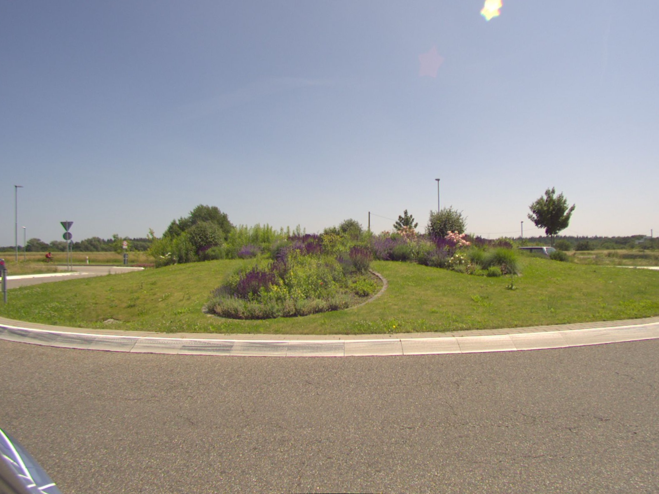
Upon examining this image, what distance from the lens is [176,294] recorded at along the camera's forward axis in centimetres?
1060

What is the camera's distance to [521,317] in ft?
22.1

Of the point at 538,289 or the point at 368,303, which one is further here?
the point at 538,289

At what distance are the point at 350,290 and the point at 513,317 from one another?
3.64 m

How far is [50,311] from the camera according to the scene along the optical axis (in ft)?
30.2

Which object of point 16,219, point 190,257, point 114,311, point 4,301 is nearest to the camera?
point 114,311

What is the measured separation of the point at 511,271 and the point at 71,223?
31973 mm

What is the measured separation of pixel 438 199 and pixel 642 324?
34.8 metres

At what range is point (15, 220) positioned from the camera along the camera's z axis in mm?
41396

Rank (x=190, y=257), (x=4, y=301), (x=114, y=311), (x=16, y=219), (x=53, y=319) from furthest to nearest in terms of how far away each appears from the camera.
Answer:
(x=16, y=219) > (x=190, y=257) > (x=4, y=301) > (x=114, y=311) > (x=53, y=319)

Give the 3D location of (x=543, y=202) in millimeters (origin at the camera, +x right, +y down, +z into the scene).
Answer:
(20715, -4208, 39344)

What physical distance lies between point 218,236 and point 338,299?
1217 cm

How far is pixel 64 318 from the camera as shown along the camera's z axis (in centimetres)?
894

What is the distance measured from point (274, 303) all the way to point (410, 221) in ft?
125

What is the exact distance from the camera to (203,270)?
13722 millimetres

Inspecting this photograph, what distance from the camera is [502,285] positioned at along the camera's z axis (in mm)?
9507

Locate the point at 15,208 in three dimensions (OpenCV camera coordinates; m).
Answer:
(-31.01, -3.73, 41.43)

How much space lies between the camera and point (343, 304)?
794cm

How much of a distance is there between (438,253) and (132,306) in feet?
27.8

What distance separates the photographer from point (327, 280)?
9047 mm

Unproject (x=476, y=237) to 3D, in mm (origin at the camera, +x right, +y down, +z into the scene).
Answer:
(6398, -386, 17686)

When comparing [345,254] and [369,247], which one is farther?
[369,247]

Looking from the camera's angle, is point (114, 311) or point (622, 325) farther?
point (114, 311)
